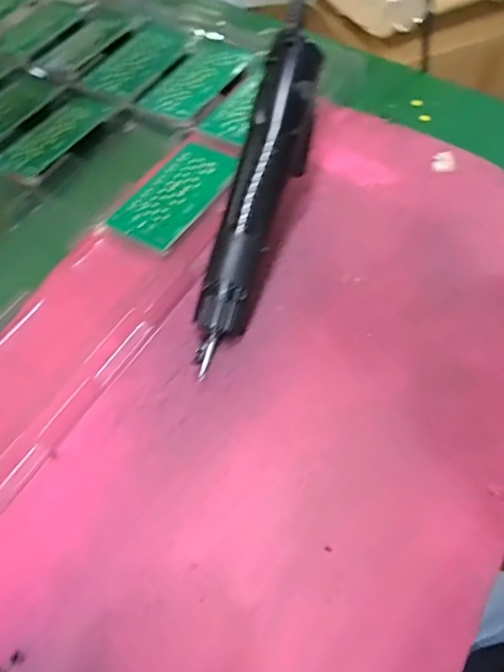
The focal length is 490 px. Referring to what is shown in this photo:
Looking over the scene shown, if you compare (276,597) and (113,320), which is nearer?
(276,597)

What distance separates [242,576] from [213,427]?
85 mm

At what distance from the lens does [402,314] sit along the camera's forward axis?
1.065ft

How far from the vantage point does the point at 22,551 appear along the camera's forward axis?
0.891ft

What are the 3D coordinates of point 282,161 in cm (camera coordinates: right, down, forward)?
(2.0, -11.2, 31.8)

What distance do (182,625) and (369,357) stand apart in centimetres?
18.5

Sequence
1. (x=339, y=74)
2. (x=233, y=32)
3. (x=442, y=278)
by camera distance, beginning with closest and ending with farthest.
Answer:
1. (x=442, y=278)
2. (x=339, y=74)
3. (x=233, y=32)

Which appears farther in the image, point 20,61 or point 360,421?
point 20,61

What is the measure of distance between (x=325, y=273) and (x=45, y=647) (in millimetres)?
273

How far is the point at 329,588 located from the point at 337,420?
3.57 inches

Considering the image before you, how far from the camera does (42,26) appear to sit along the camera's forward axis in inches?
20.50

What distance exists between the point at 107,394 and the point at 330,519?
0.16m

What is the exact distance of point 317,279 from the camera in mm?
342

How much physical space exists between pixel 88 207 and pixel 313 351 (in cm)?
20.8

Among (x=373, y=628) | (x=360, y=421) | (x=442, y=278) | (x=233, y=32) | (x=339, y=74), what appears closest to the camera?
(x=373, y=628)

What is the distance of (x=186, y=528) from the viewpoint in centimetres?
27.3

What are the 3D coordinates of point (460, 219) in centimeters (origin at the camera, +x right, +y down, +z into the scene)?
(15.3, -8.5, 36.2)

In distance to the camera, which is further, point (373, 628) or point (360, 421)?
point (360, 421)

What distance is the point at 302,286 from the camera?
13.38 inches

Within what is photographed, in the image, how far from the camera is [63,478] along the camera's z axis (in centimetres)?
28.9

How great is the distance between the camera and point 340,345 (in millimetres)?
317

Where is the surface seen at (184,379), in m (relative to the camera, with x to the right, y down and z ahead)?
(-0.044, 0.028, 0.318)

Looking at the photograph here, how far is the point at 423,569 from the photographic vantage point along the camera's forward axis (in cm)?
25.3
